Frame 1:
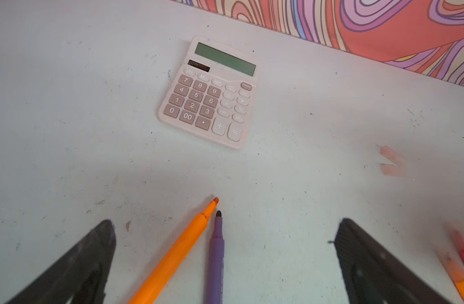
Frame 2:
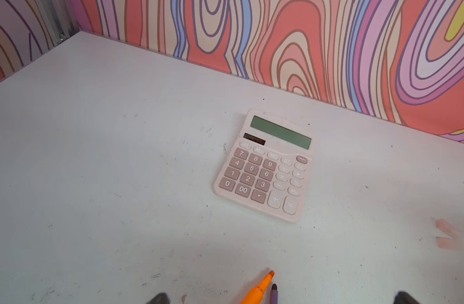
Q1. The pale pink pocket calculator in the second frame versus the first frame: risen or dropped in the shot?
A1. dropped

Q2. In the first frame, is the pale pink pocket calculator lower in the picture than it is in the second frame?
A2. no

